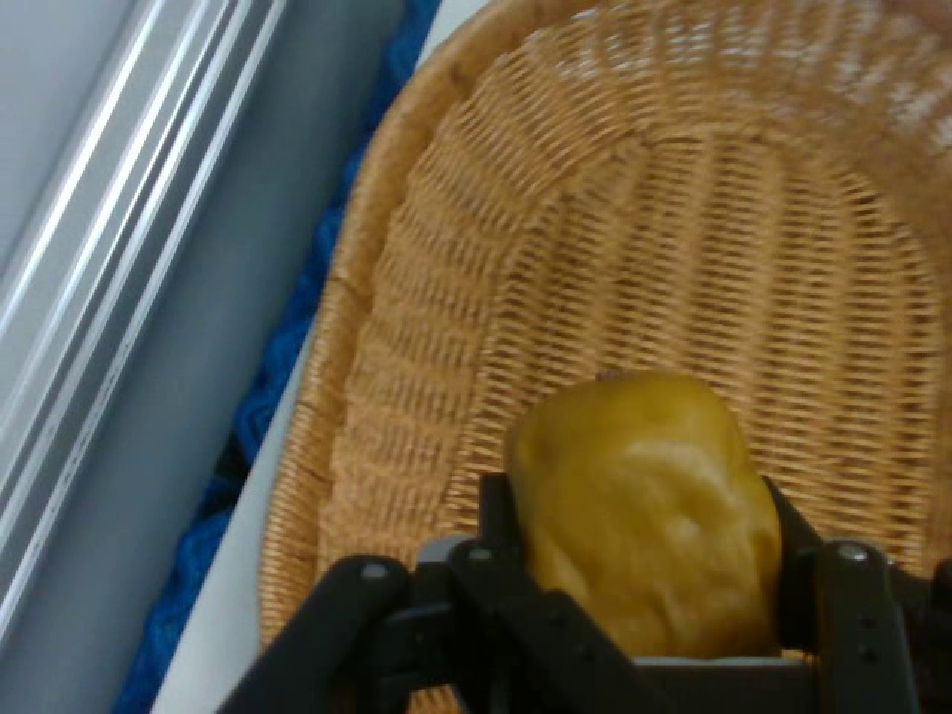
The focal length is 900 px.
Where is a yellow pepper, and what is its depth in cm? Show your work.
Pixel: (646, 513)
Edge pixels: (527, 552), (771, 498)
Size in the image = √((771 − 527)² + (552 − 498)²) = 250 px
True size ≈ 4.3 cm
Depth = focal length × true size / size in the image = 900 × 4.3 / 250 = 15.5 cm
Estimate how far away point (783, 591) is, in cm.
14.9
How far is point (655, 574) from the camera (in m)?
0.146
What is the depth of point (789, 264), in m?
0.354
